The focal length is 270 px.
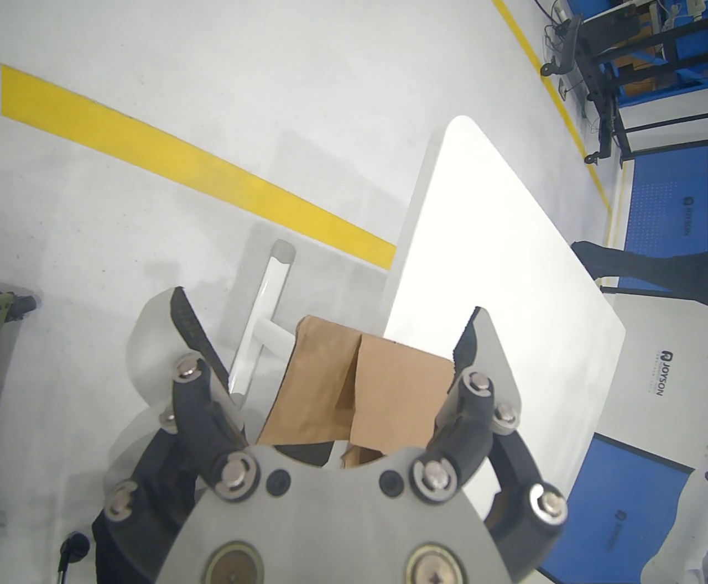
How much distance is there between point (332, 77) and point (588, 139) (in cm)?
251.3

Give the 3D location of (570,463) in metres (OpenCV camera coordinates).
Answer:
(0.618, 0.445, 0.654)

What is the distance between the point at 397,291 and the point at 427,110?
1.154 meters

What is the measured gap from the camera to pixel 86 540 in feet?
1.862

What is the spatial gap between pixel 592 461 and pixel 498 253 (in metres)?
3.491

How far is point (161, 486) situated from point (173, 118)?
79.3 centimetres

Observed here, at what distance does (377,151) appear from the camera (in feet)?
3.020

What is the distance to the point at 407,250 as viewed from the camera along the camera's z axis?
199mm

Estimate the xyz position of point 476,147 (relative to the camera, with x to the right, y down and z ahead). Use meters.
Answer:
(0.119, -0.128, 0.221)

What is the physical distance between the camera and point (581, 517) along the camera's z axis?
7.369ft

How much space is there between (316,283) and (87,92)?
2.305 ft

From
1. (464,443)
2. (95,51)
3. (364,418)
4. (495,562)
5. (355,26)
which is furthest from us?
(355,26)

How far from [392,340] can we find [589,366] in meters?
0.647

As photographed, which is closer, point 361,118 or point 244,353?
point 244,353

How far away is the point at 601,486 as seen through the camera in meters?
2.215

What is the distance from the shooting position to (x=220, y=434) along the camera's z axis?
0.231ft

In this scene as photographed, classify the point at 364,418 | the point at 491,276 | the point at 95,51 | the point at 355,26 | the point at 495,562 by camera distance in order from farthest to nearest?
the point at 355,26, the point at 95,51, the point at 491,276, the point at 364,418, the point at 495,562

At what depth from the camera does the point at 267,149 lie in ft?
2.381

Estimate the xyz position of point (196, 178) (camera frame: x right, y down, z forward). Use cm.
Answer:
(-35.2, -29.2, 64.4)

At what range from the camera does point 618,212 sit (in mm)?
2710

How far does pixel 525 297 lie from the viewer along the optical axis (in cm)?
30.6

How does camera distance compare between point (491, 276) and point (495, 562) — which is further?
point (491, 276)

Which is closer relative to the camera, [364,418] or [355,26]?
[364,418]
